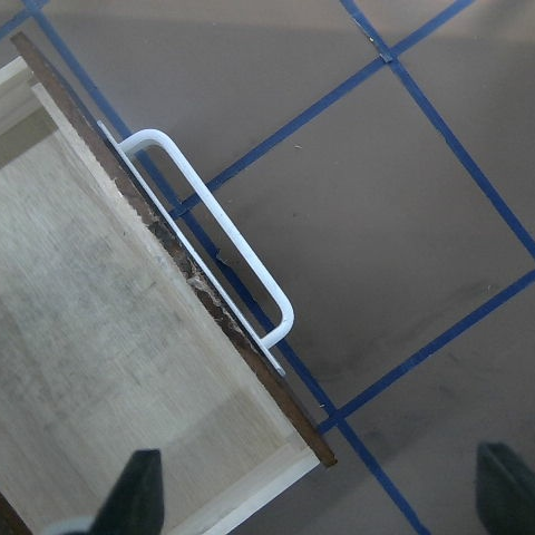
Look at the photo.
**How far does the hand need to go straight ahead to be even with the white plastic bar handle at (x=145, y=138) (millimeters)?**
roughly 188 millimeters

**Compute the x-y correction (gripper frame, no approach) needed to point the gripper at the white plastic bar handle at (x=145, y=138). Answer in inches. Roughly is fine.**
left: 4 inches / up: 5 inches

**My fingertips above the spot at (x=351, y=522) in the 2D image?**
yes

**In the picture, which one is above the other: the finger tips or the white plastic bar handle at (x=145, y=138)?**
the white plastic bar handle at (x=145, y=138)

